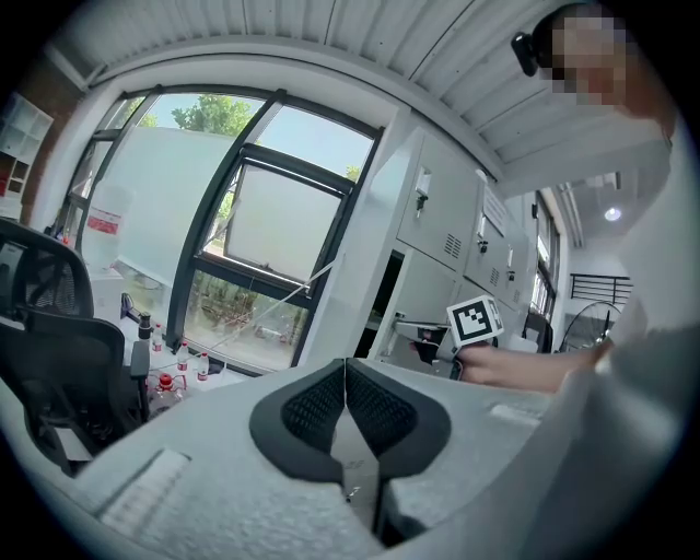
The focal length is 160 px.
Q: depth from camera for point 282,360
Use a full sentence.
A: The estimated depth of point 282,360 from the camera is 113.9 centimeters.
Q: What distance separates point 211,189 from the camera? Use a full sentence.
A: From the viewpoint of this photo, point 211,189 is 83.0 centimeters away.
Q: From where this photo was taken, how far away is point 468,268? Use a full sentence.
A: Point 468,268 sits 50.2 centimeters from the camera.
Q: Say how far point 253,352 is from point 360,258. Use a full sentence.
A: The actual distance between point 253,352 and point 360,258 is close to 112.8 centimeters.
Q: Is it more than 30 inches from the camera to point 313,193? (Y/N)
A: Y
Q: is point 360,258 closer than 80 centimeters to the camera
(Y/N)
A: Y
